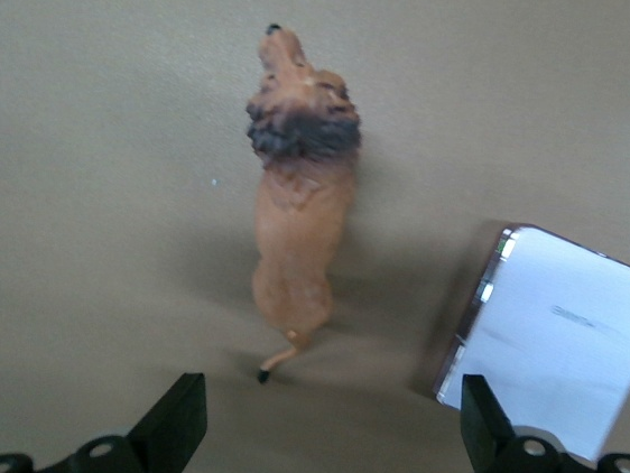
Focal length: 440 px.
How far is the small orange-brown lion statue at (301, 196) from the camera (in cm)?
14.5
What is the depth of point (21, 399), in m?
0.188
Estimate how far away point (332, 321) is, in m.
0.192
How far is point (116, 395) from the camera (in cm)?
19.1
